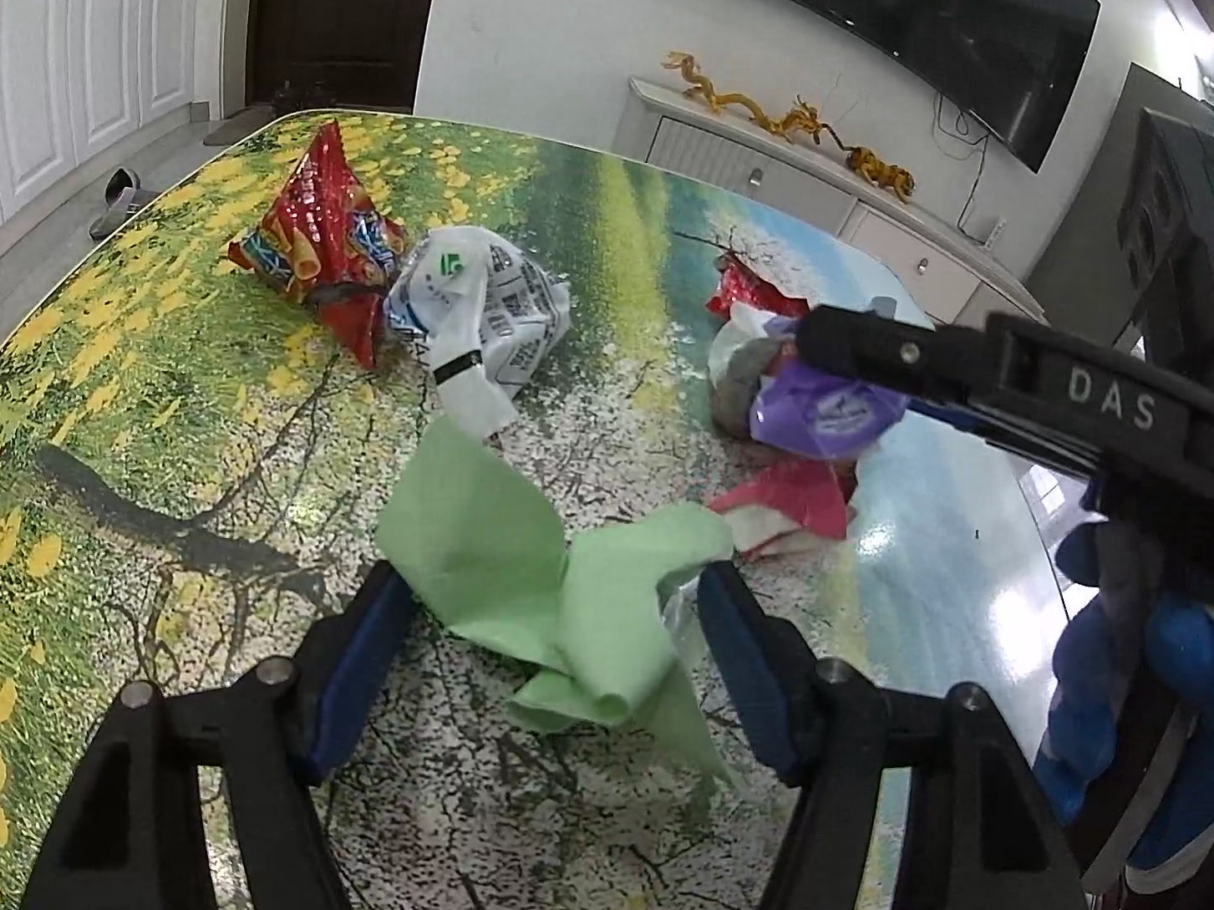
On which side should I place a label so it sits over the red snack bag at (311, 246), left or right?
left

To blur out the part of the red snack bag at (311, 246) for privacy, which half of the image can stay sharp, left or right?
right

